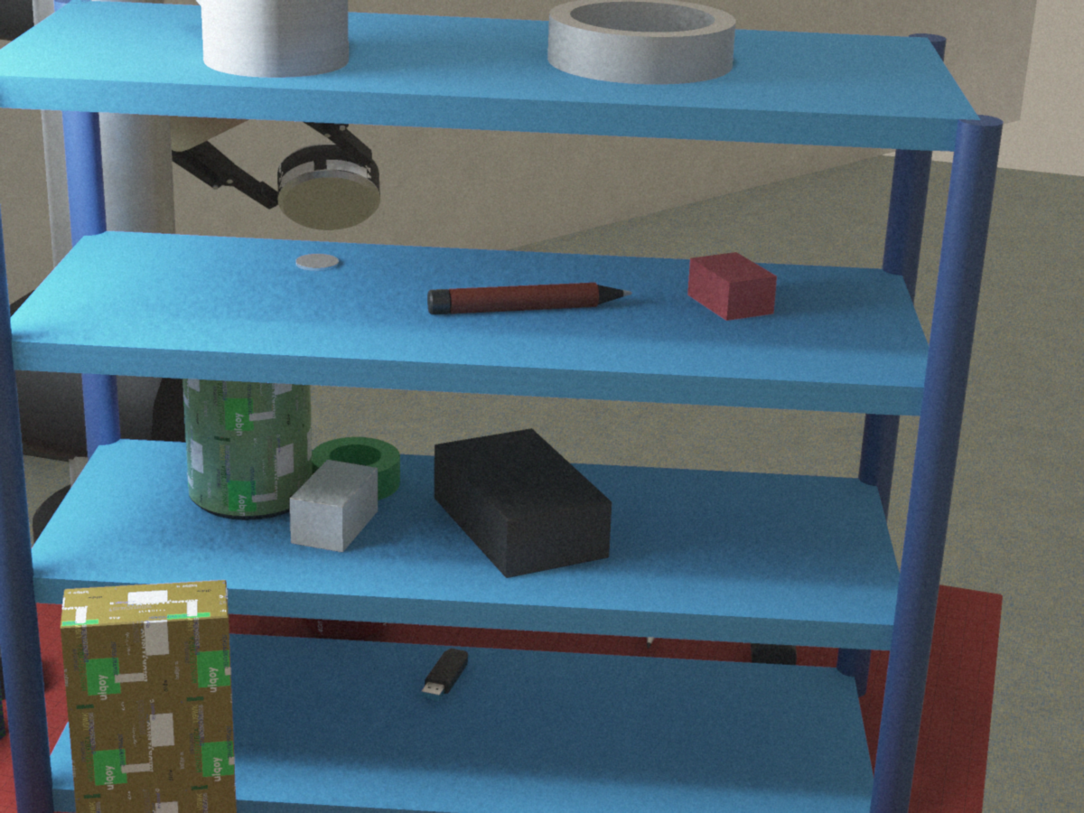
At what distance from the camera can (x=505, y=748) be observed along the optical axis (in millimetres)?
1115

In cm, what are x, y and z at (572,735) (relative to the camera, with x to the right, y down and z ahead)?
(1.9, 20.4, 113.0)

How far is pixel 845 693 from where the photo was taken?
1.18 m

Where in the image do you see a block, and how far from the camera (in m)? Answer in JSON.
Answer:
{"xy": [333, 505], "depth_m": 1.033}

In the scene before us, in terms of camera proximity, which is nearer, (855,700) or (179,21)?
(179,21)

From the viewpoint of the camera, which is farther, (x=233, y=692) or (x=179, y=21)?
(x=233, y=692)

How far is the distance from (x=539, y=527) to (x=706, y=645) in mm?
288

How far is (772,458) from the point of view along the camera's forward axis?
11.835 feet

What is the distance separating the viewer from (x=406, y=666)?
1197 mm

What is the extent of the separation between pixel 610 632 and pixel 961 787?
0.898 feet

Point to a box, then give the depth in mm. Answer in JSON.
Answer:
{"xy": [521, 502], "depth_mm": 1027}

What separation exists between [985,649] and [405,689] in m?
0.41

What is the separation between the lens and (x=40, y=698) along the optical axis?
40.69 inches

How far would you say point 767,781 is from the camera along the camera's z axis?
109.2 cm

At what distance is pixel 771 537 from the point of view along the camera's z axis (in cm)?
107.8

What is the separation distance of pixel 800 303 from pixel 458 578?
9.81 inches

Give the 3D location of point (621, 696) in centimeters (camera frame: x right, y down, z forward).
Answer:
(5.1, 18.6, 117.2)

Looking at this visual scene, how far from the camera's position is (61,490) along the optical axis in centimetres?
137.1

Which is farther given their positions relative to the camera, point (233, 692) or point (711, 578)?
point (233, 692)
